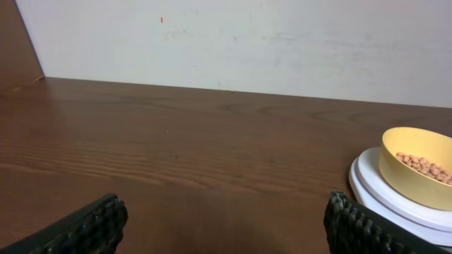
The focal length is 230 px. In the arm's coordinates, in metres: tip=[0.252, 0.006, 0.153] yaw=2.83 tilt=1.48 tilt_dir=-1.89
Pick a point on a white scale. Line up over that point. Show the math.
White scale: pixel (424, 221)
Where the gripper would land: below the image
Offset right in the image ≈ 0.232 m
Offset up in the image ≈ 0.102 m
Image right, in the arm's axes = (cos(yaw), sin(yaw)) = (cos(2.83), sin(2.83)) = (-0.952, 0.307)
Image up, in the arm's axes = (-sin(yaw), cos(yaw)) = (-0.307, -0.952)
Move = offset right × image right + offset up × image up = 0.232 × (-0.952, 0.307) + 0.102 × (-0.307, -0.952) = (-0.252, -0.026) m
Goal = tip + move = (0.252, 0.006) + (-0.252, -0.026) = (0.000, -0.020) m
Distance to move = √((-0.252)² + (-0.026)²) = 0.253 m
Lined up already (within 0.02 m)? 0.253 ≥ 0.02, so no
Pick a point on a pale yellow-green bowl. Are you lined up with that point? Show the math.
Pale yellow-green bowl: pixel (418, 142)
Where the gripper would land: below the image
Offset right in the image ≈ 0.280 m
Offset up in the image ≈ 0.206 m
Image right, in the arm's axes = (cos(yaw), sin(yaw)) = (cos(2.83), sin(2.83)) = (-0.952, 0.307)
Image up, in the arm's axes = (-sin(yaw), cos(yaw)) = (-0.307, -0.952)
Move = offset right × image right + offset up × image up = 0.280 × (-0.952, 0.307) + 0.206 × (-0.307, -0.952) = (-0.330, -0.110) m
Goal = tip + move = (0.252, 0.006) + (-0.330, -0.110) = (-0.078, -0.104) m
Distance to move = √((-0.330)² + (-0.110)²) = 0.348 m
Lined up (within 0.02 m)? 0.348 ≥ 0.02, so no
